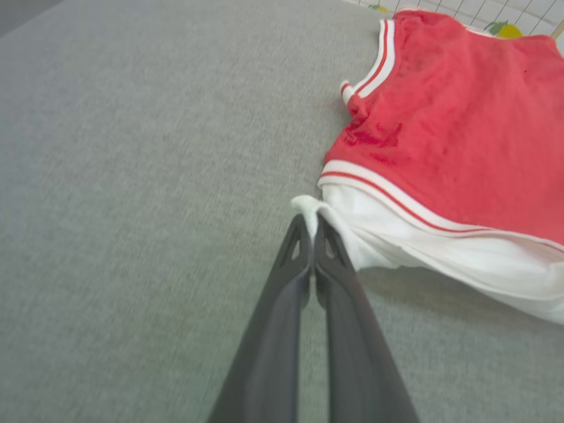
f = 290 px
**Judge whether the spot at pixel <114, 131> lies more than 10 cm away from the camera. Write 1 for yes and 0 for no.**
1

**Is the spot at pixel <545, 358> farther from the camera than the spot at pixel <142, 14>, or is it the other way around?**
spot at pixel <142, 14>

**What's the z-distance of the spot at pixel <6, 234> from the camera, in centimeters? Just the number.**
14.1

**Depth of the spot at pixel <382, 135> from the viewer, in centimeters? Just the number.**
18.2

